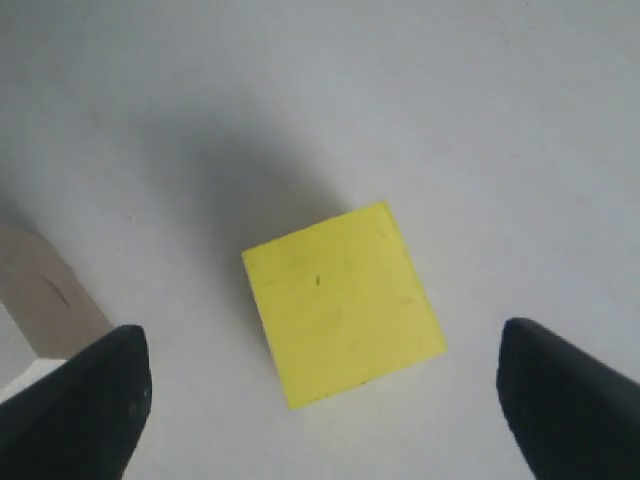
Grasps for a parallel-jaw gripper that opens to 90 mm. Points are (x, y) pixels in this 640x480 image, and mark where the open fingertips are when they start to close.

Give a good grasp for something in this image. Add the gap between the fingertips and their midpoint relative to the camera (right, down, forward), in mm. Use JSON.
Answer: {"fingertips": [[247, 340], [430, 274]], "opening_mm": 83, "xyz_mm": [9, 37, 211]}

